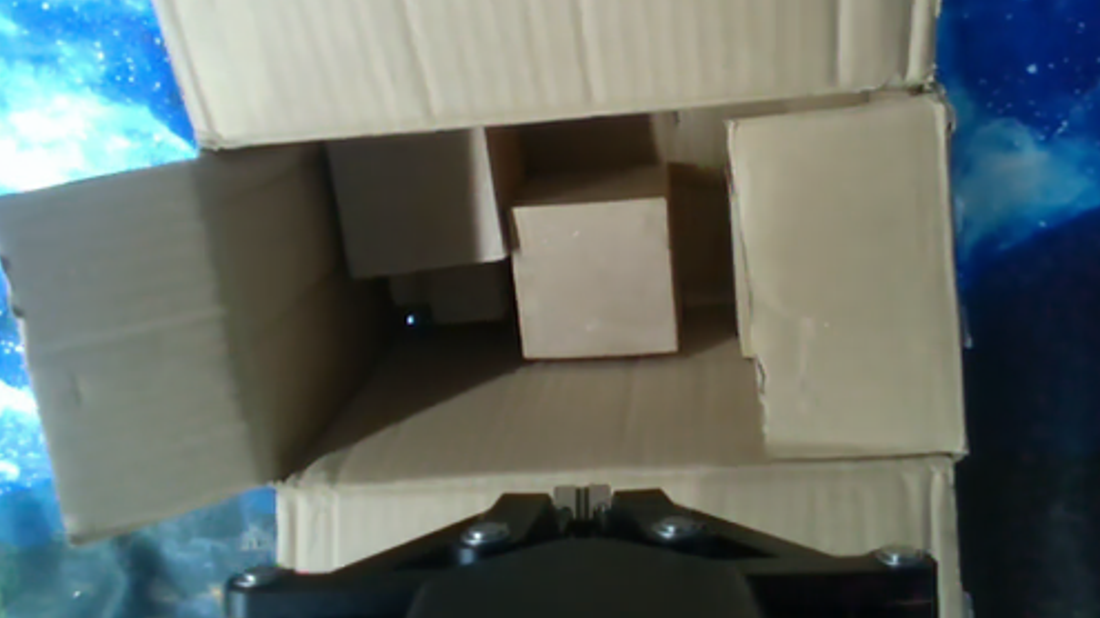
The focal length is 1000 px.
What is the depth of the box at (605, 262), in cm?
26.4
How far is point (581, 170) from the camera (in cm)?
40.2
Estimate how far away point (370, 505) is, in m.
0.306
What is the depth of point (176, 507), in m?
0.295
